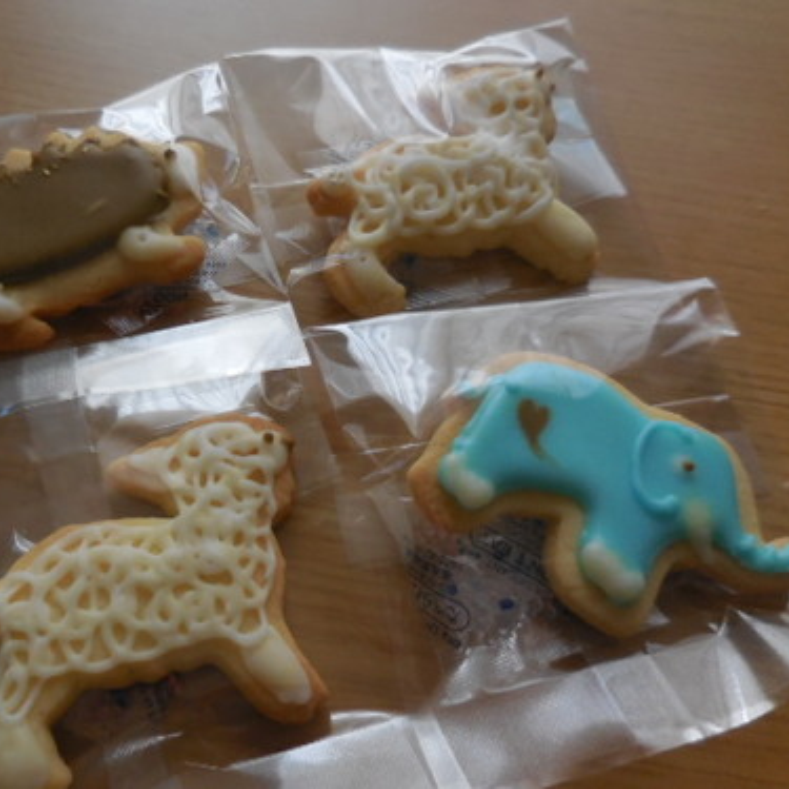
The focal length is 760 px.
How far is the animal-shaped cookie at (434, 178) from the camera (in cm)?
19.9
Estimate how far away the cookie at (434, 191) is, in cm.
19.9
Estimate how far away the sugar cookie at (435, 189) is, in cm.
19.9
